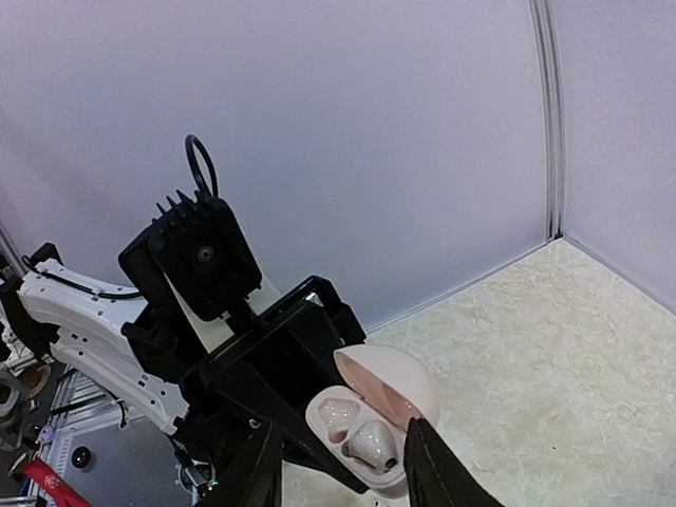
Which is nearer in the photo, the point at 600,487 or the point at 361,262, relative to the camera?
the point at 600,487

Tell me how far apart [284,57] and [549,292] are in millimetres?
594

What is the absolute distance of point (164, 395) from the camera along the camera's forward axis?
0.383 m

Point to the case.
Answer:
(364, 421)

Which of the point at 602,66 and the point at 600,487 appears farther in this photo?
the point at 602,66

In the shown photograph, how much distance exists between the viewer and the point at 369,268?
2.125ft

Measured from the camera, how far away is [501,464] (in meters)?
0.373

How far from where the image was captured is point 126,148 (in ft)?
1.440

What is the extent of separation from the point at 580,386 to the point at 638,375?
0.101 metres

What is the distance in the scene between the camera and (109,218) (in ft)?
1.554

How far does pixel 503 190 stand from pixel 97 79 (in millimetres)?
727

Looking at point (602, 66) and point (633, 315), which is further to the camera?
point (633, 315)

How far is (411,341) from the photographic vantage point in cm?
59.9

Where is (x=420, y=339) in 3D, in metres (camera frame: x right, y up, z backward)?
(0.139, -0.150, -0.596)

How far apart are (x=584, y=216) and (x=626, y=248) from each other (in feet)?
0.400

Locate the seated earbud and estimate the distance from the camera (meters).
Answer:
(370, 446), 0.098 meters

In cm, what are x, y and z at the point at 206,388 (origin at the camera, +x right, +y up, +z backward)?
(-6.3, -6.4, -15.4)

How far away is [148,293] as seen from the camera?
23.5 centimetres

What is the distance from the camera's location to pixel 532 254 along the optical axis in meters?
0.685
